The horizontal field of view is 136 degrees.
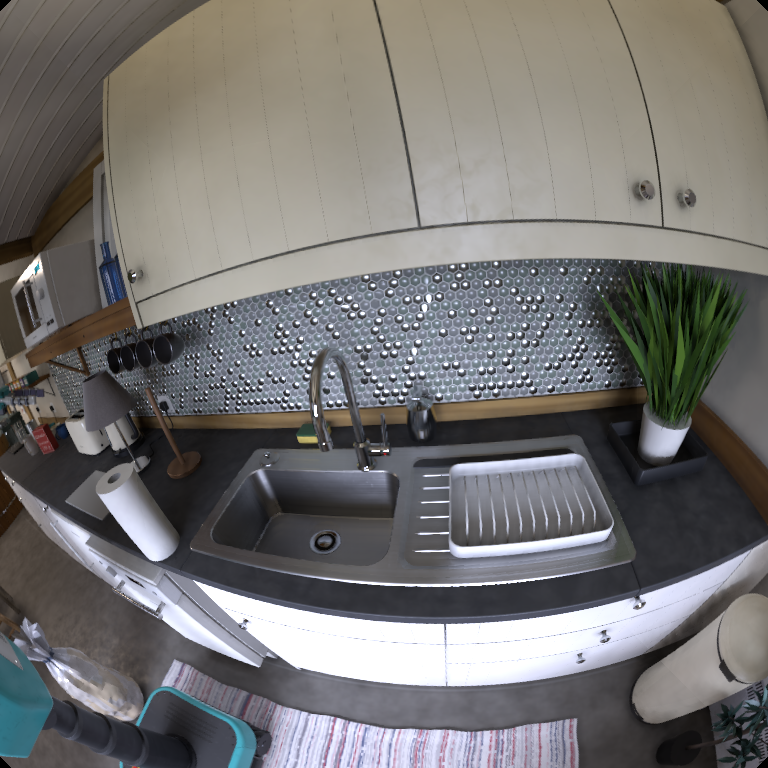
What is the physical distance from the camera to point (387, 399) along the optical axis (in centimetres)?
97.3

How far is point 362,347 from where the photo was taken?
0.91 m

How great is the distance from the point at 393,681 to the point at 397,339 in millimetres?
1208

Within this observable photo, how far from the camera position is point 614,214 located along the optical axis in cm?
34.4

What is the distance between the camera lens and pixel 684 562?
0.35 metres

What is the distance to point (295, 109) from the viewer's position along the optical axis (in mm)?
346

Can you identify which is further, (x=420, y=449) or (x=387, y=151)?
(x=420, y=449)

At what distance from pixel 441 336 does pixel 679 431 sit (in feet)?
2.19

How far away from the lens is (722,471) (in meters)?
0.48

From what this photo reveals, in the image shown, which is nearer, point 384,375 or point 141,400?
point 384,375

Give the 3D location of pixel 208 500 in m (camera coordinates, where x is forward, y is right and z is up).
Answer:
(0.768, -0.489, -0.325)

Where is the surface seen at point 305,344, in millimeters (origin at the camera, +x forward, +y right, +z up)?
(931, -232, 117)

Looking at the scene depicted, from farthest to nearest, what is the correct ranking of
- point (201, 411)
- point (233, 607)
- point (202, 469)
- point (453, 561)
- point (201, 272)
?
1. point (201, 411)
2. point (202, 469)
3. point (233, 607)
4. point (453, 561)
5. point (201, 272)

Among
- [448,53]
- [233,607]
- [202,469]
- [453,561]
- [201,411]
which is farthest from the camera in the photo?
[201,411]

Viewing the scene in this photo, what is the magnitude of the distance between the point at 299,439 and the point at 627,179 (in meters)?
1.02

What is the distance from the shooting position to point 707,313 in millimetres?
373

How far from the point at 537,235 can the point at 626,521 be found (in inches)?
22.77

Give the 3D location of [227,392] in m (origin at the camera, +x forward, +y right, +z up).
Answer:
(1.063, -0.560, -0.030)

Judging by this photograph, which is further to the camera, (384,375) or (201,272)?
(384,375)

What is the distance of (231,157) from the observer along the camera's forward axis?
38.8cm

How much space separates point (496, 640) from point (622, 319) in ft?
2.92

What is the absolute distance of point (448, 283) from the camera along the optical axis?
2.597 feet

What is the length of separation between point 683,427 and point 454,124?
767 millimetres
